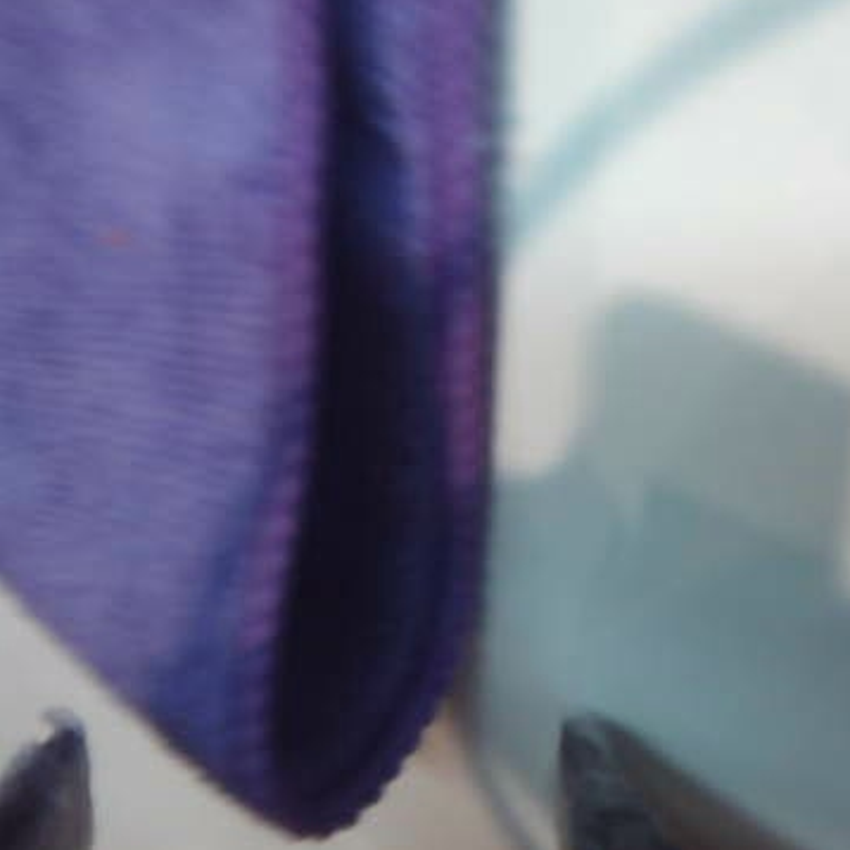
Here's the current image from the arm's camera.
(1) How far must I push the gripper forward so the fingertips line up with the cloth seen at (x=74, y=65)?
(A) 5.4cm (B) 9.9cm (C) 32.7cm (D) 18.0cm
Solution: A
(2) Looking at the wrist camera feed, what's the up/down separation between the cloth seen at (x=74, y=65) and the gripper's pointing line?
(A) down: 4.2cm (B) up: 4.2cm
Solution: B
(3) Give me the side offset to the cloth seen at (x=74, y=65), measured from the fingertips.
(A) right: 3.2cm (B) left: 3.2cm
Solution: B
